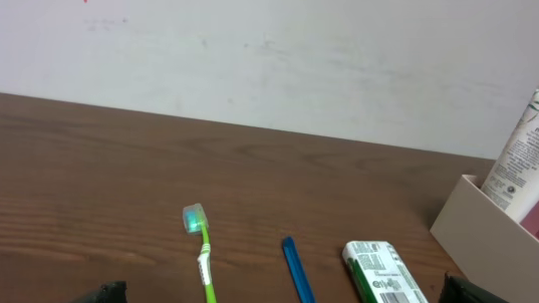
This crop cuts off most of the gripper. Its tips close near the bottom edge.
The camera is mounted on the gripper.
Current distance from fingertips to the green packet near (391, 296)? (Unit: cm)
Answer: 23.4
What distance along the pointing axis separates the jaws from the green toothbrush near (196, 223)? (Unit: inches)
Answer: 8.6
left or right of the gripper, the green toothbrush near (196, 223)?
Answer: left
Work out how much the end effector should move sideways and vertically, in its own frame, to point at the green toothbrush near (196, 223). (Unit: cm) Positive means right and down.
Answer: (-8.6, 12.0)
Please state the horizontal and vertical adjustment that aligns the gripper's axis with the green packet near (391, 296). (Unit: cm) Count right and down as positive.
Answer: (10.3, 15.0)
